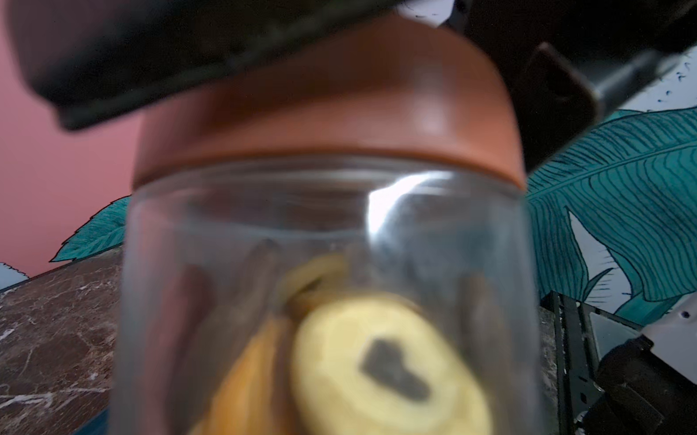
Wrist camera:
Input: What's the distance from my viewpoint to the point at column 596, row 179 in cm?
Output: 55.3 centimetres.
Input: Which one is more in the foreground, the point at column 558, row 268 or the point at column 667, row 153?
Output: The point at column 667, row 153.
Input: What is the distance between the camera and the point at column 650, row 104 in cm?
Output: 49.7 centimetres.
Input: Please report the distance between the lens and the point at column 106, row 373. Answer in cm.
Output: 33.0 centimetres.
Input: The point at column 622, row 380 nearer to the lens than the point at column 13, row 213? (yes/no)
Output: Yes.
